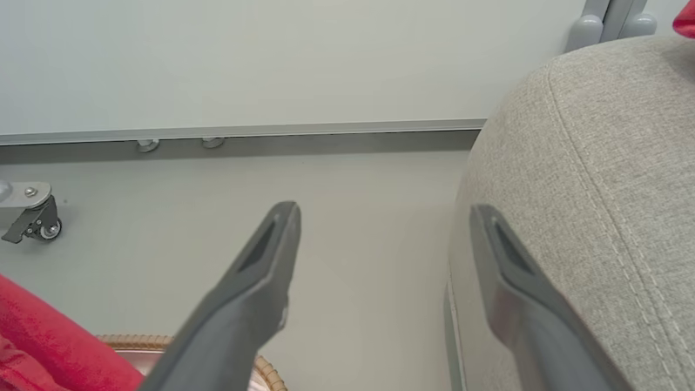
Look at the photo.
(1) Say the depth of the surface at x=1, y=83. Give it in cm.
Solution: 62.0 centimetres
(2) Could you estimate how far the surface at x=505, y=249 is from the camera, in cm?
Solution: 9.1 centimetres
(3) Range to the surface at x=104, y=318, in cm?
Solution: 55.5 centimetres
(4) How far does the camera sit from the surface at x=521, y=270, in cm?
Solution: 8.4 centimetres
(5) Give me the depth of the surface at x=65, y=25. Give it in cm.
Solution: 55.3 centimetres
